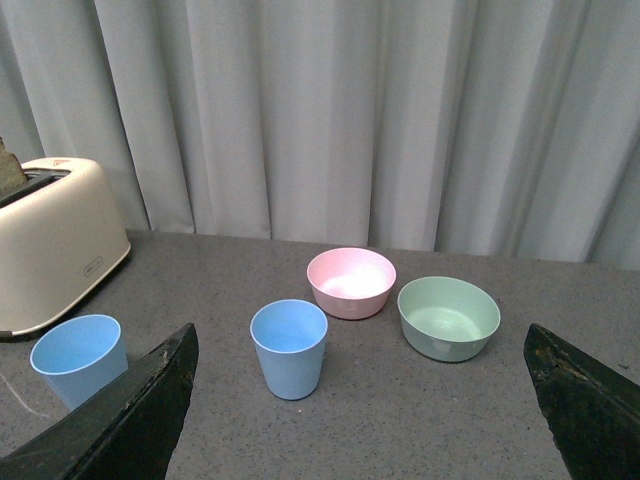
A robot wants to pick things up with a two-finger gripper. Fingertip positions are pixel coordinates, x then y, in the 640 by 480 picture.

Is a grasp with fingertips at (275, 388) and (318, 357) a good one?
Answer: No

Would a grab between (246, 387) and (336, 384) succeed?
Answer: No

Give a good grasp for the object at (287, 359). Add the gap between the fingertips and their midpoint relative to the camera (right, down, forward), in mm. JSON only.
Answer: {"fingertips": [[248, 372], [337, 361]], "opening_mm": 86, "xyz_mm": [-26, 119, 387]}

